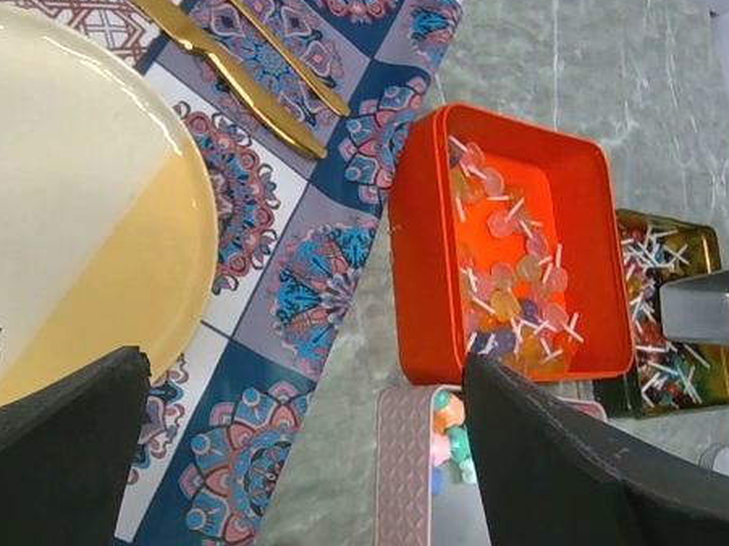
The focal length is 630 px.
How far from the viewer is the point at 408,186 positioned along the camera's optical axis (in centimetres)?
42.6

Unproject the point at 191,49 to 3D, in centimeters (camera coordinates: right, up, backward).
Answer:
(-10.2, 13.2, -37.0)

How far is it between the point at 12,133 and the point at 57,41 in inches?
2.21

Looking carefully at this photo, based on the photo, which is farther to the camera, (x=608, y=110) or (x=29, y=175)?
(x=608, y=110)

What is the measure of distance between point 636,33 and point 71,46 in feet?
2.030

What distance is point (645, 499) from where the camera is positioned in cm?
6.7

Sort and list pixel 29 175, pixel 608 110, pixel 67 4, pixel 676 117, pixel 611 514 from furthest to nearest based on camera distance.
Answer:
pixel 676 117, pixel 608 110, pixel 67 4, pixel 29 175, pixel 611 514

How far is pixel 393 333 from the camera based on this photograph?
0.425 metres

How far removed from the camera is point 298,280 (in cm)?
38.5

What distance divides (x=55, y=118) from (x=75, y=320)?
10.2cm

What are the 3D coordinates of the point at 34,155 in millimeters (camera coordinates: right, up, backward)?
(-160, 57, -299)

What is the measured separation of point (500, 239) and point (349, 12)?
203 millimetres

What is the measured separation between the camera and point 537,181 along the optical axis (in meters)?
0.545

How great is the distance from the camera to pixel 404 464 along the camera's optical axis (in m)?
0.375

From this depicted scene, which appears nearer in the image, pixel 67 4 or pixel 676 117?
pixel 67 4

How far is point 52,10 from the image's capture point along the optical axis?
1.065 feet

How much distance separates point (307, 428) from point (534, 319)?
216 millimetres

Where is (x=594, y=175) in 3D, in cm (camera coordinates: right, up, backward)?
(18.5, 7.9, -52.3)

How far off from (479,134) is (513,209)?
71 mm

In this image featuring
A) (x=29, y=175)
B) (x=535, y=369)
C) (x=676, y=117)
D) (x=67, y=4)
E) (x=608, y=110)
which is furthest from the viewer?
(x=676, y=117)

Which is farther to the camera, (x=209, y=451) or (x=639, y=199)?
(x=639, y=199)

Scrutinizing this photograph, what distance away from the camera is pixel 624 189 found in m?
0.637

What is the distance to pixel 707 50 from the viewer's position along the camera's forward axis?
2.697 ft
